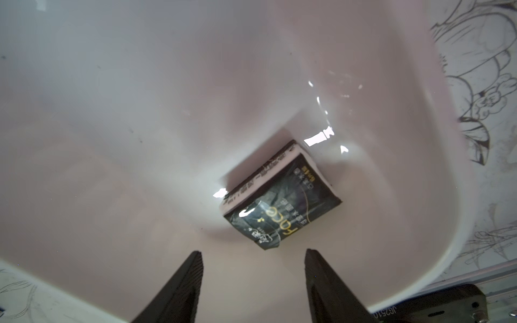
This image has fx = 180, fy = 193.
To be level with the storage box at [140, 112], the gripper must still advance 4.9 cm.
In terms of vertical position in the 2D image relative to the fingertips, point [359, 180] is further up.
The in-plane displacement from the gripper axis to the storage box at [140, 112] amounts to 7.1 cm left and 6.1 cm up.
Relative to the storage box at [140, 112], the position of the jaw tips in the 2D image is lower.
